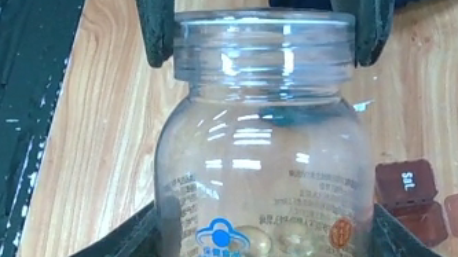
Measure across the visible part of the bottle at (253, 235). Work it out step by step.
Physical size ~ 4.5 cm
Edges: (160, 235), (370, 235)
Size in the image = 370 - 160 = 210 px
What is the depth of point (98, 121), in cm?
38.7
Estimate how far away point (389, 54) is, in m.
0.424
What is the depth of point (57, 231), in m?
0.352
